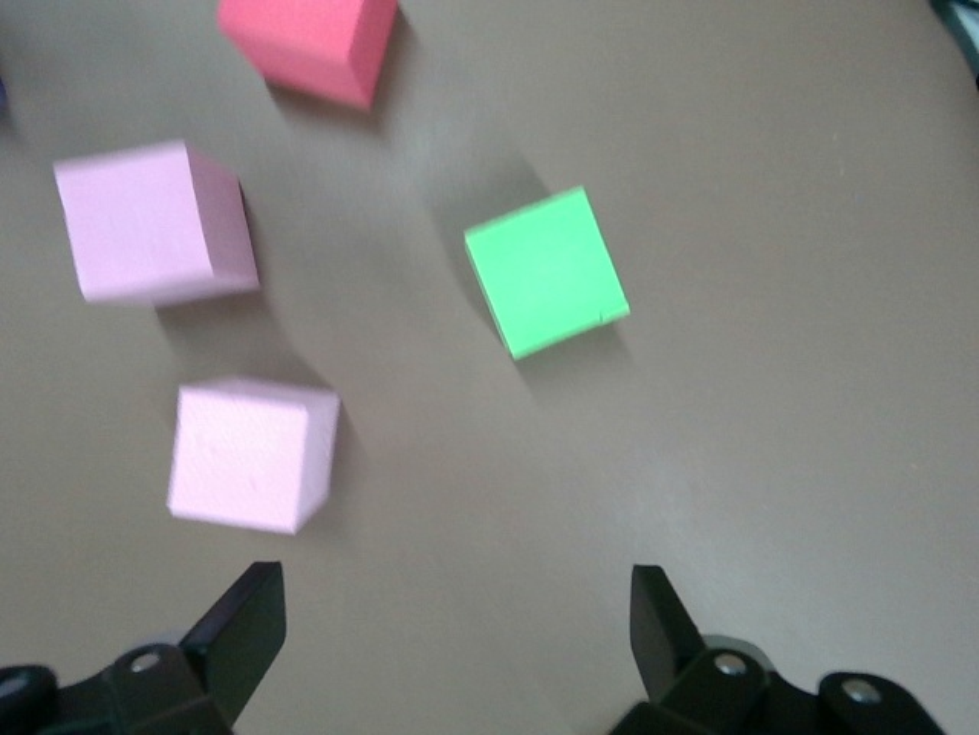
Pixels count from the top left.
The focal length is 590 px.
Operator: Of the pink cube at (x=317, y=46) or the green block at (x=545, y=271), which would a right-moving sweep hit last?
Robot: the green block
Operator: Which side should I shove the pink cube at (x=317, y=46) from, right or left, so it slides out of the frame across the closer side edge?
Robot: right
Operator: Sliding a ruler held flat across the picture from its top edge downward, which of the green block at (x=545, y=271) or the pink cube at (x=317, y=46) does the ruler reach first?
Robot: the pink cube
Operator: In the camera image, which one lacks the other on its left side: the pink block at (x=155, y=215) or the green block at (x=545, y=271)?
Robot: the pink block
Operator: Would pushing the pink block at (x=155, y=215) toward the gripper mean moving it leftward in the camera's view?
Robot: no
